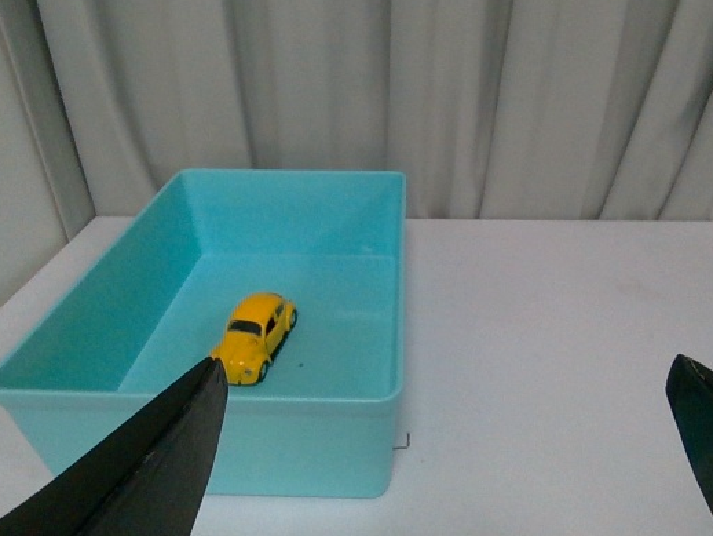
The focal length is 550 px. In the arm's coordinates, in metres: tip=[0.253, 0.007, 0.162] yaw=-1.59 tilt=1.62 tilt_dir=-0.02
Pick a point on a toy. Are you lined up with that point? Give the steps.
Toy: at (262, 320)
Going straight down, the gripper lands: below the picture
Gap right in the picture ~ -0.104 m
Gap up in the picture ~ 0.276 m
Picture right, in the arm's axes = (cos(yaw), sin(yaw)) = (cos(-1.59), sin(-1.59)) = (-0.019, -1.000)
Picture up, in the arm's axes = (-sin(yaw), cos(yaw)) = (1.000, -0.019)
Move = gap right * picture right + gap up * picture up = -0.104 * (-0.019, -1.000) + 0.276 * (1.000, -0.019) = (0.278, 0.099) m
New position = tip + move = (0.253, 0.007) + (0.278, 0.099) = (0.531, 0.106) m
Length of the move = sqrt(0.278**2 + 0.099**2) = 0.295 m
Lined up (within 0.02 m)? 0.295 >= 0.02, so no
